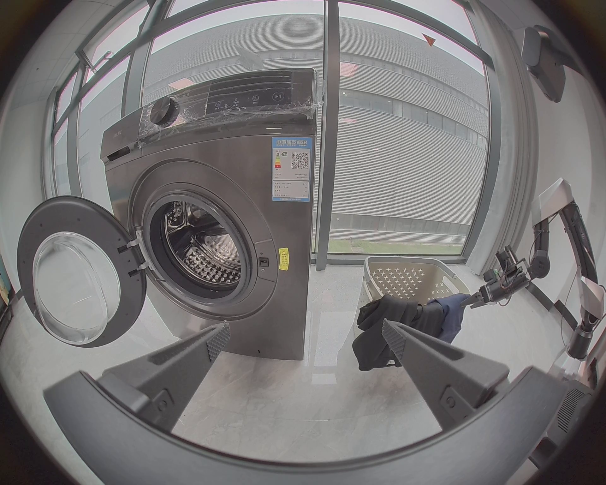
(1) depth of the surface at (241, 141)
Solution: Around 24.3 cm.
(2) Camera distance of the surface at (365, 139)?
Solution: Around 88.8 cm.
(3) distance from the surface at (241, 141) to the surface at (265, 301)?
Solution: Around 36.3 cm.
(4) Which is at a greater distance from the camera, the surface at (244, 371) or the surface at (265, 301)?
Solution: The surface at (244, 371).
